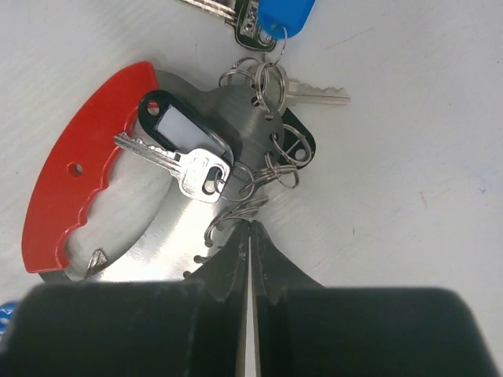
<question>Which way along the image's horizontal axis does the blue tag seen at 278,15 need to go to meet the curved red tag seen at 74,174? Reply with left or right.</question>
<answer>Left.</answer>
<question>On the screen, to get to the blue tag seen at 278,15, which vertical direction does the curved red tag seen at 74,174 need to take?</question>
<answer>Up.</answer>
